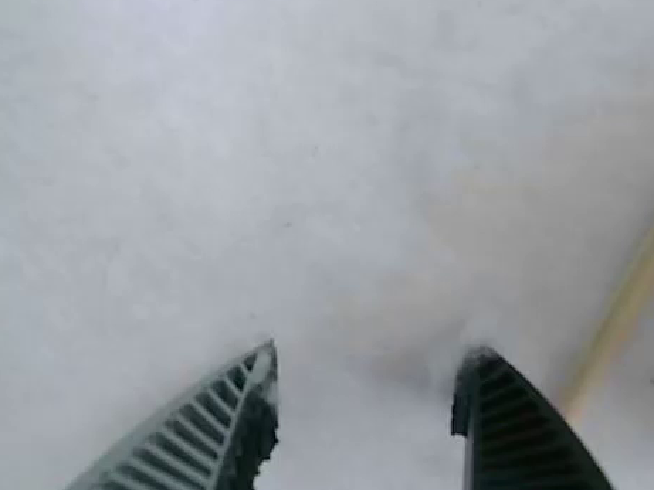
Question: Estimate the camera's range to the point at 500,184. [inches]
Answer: Roughly 4.8 in from the viewpoint.

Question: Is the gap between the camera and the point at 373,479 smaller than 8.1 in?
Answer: Yes.

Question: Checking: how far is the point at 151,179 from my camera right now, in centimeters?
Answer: It's roughly 12.5 cm from the lens.

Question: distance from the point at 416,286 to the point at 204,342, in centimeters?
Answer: About 4.4 cm apart.

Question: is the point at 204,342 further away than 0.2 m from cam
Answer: No.

